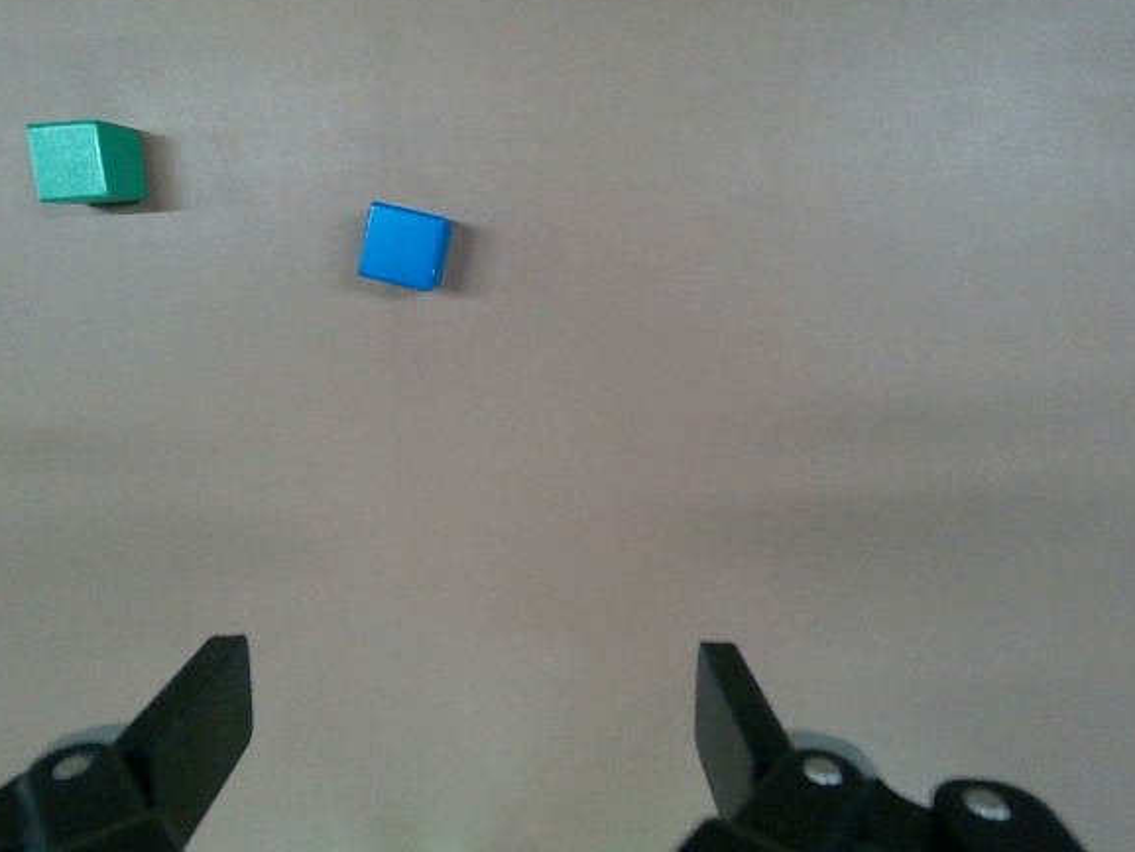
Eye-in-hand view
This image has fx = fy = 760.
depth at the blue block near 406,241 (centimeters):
49.7
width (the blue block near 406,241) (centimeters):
5.4
